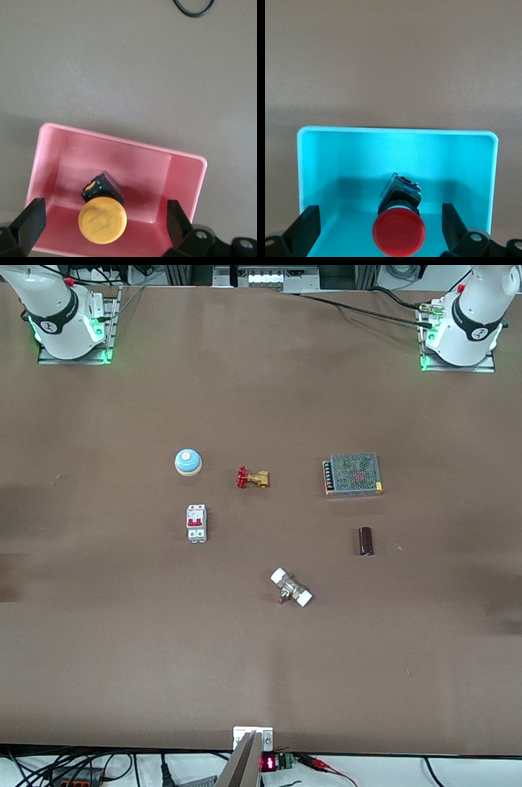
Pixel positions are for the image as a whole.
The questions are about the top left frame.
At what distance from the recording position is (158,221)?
0.246 metres

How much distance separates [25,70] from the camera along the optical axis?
8.89 inches

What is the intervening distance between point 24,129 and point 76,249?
137mm

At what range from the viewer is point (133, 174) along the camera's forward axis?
24.6 cm

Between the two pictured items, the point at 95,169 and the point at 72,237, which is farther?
the point at 95,169

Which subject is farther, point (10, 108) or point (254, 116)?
point (254, 116)

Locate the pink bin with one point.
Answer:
(126, 148)

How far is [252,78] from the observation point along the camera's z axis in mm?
255

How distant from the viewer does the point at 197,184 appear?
7.27 inches

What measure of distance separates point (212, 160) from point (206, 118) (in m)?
0.053

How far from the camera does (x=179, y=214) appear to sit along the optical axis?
0.417 feet

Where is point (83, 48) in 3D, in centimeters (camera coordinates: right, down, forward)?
(-5.0, -9.0, 23.1)

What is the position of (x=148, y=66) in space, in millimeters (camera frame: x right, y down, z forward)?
(23, -72, 240)

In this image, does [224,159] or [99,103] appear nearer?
[99,103]

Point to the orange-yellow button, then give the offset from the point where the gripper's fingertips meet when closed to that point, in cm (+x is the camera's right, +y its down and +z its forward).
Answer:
(102, 219), offset (-0.4, 1.2, 0.0)

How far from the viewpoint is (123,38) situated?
235 millimetres

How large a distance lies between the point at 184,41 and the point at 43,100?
0.575 feet

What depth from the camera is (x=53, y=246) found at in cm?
17.8

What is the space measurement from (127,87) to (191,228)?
16.4 cm
